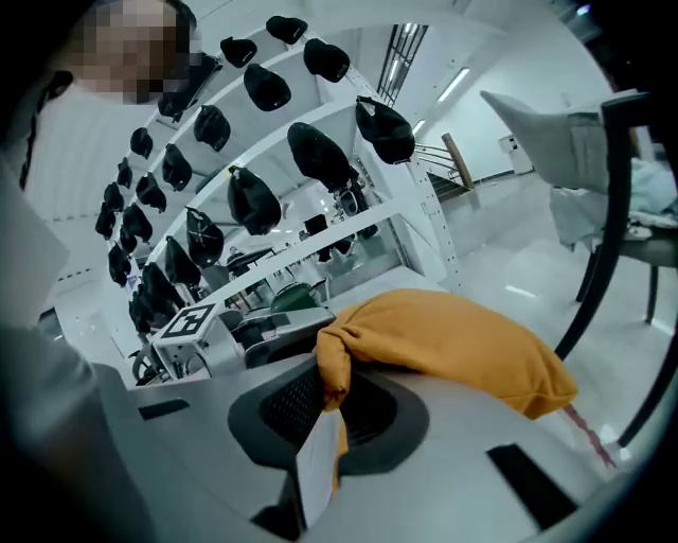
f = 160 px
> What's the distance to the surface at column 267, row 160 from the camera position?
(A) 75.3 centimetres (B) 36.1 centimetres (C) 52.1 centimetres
(C) 52.1 centimetres
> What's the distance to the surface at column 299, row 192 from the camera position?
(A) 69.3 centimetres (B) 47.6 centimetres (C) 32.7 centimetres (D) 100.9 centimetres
(D) 100.9 centimetres
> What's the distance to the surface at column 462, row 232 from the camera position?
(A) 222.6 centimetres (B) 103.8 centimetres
(B) 103.8 centimetres
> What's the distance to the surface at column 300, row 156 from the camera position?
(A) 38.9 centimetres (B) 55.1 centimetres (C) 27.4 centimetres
(A) 38.9 centimetres
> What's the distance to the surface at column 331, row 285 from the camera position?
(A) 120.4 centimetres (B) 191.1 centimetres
(A) 120.4 centimetres
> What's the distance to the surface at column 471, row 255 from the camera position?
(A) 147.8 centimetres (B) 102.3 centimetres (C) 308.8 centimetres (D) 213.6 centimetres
(B) 102.3 centimetres
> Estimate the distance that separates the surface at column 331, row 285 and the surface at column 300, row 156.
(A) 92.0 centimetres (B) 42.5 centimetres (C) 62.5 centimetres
(A) 92.0 centimetres
